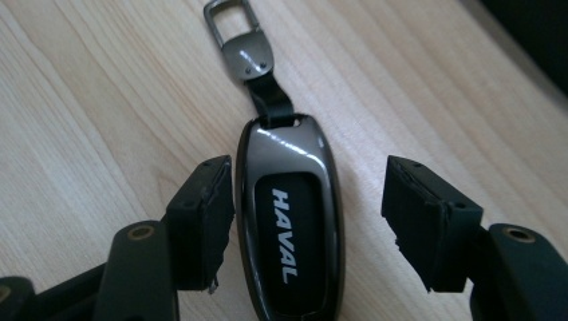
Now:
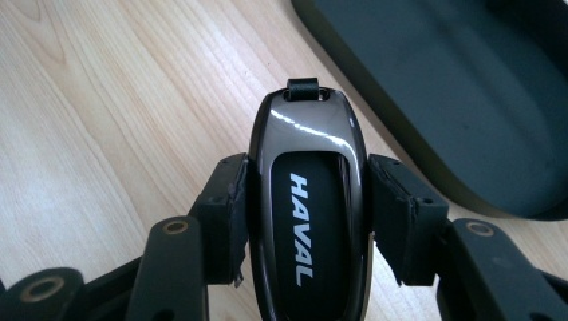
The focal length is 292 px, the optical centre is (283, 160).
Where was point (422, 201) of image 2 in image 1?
on the gripper
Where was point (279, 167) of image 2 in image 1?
moved
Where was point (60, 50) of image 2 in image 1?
out of view
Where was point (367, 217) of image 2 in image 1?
on the gripper
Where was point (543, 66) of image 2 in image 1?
out of view
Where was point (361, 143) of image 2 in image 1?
on the gripper
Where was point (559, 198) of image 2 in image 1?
out of view
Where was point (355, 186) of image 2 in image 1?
moved
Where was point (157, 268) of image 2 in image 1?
on the gripper
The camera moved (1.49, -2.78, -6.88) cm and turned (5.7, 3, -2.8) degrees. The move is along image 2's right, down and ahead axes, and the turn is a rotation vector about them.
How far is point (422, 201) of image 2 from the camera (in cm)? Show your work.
Match in image 1: it moves with the camera, so can't triangulate
Depth ≈ 7.1 cm
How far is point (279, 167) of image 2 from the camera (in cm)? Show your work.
Match in image 1: it moved, so can't triangulate
Depth ≈ 9.1 cm
